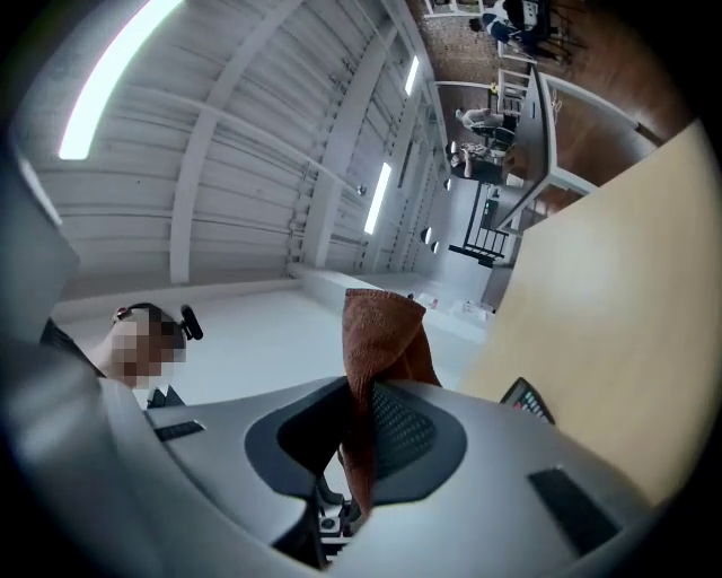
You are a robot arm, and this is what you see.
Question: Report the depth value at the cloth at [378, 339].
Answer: About 10 cm.

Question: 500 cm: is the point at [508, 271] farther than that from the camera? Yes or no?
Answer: No

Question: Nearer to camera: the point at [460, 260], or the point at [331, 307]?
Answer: The point at [331, 307], it seems.

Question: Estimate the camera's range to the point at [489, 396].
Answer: 42 cm, roughly.

